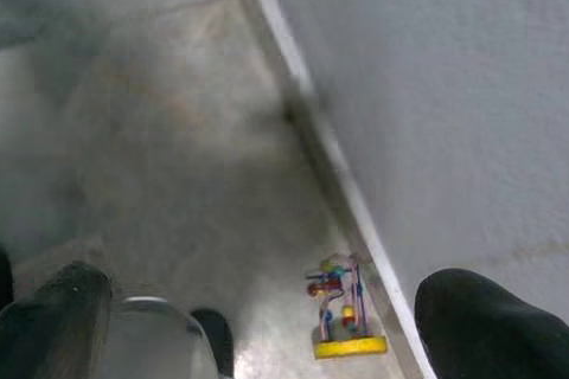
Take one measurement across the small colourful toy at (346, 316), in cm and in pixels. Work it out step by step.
Actual size ≈ 12.7 cm
Edge pixels: (340, 254), (351, 354)
Apparent size = √((351 - 340)² + (354 - 254)²) = 101 px
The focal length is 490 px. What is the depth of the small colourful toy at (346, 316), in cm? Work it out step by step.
Depth = focal length · actual size / apparent size = 490 · 12.7 / 101 = 61.6 cm
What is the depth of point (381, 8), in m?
0.330
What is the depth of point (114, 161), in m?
0.636
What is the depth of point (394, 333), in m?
0.598
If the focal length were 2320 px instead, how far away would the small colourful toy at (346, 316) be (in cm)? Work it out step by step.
Depth = focal length · actual size / apparent size = 2320 · 12.7 / 101 = 291.7 cm
